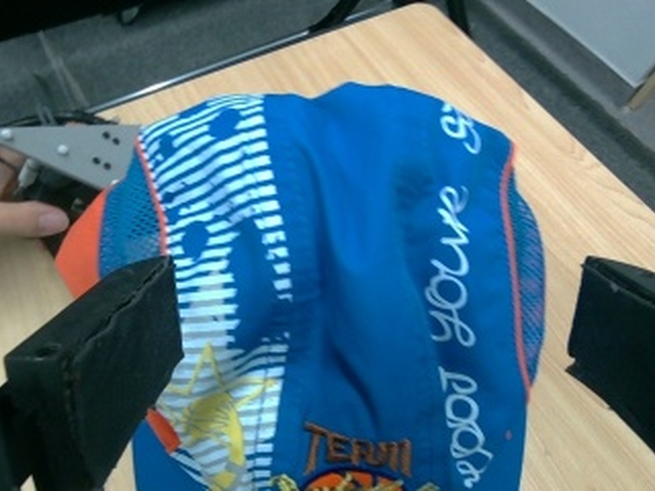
How far does the camera sit from the cap at pixel column 342, row 307? I need it in m. Answer: 0.114 m
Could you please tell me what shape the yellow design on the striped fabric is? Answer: A star.
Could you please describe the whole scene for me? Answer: A blue cap with orange trim, mesh sides, white stripes and stitched lettering lies on a light wood-grain table. Two black gripper jaws reach in from the left and right edges, and someone's fingers are visible at the left beside a grey metal bracket. Behind the table there is a dark grey floor.
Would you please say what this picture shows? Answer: The picture shows a blue cap on a wooden-looking table, seen between the two black jaws of a gripper.
Where along the depth axis is pixel column 568, row 291, counting from the camera? I need it in m. Answer: 0.394 m
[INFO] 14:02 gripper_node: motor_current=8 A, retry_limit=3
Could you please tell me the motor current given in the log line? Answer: The motor current is 8 A.
